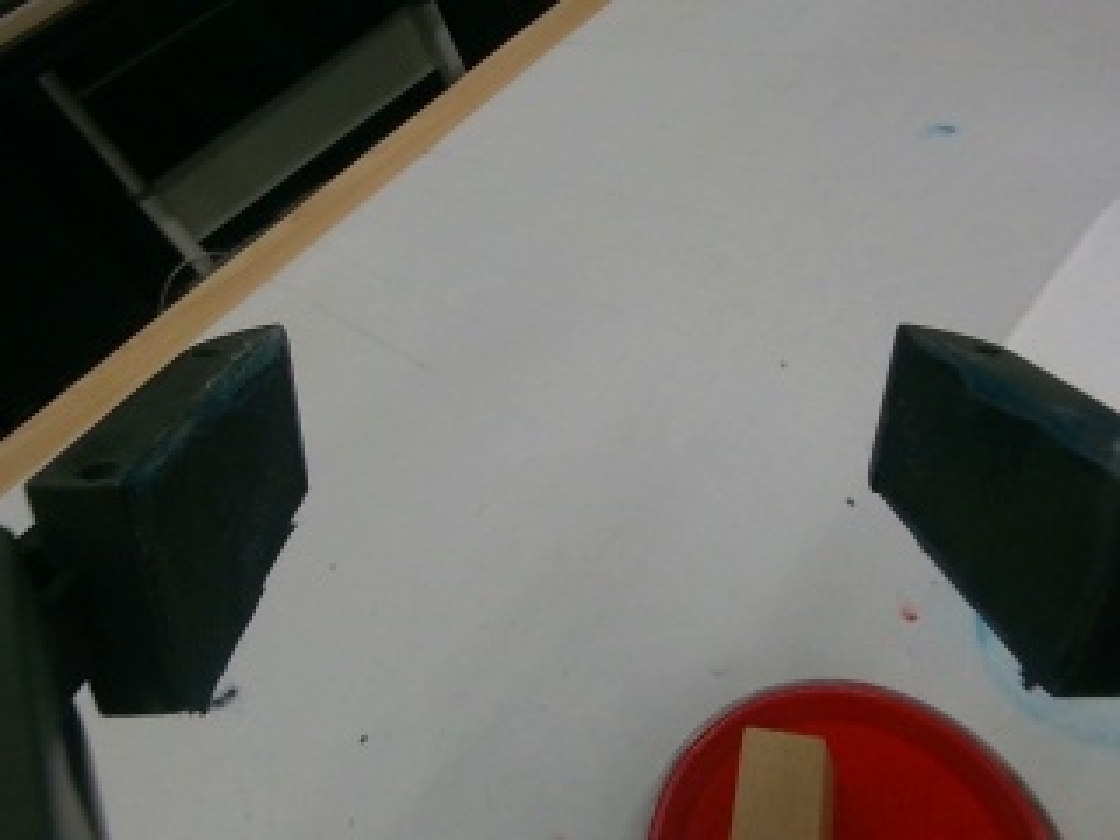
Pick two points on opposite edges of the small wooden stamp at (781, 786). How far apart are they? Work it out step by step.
True size ~ 1.7 cm
Opposite edges: (737, 782), (832, 791)
Size in pixels = sqrt((832 - 737)**2 + (791 - 782)**2) = 95 px
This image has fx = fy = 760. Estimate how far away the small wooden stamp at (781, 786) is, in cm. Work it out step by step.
Distance = focal length * true size / size in pixels = 760 * 1.7 / 95 = 13.6 cm
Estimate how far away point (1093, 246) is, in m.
0.235
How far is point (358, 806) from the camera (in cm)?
20.0
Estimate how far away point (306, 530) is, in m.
0.275
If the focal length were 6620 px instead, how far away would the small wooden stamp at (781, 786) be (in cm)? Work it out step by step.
Distance = focal length * true size / size in pixels = 6620 * 1.7 / 95 = 118.5 cm
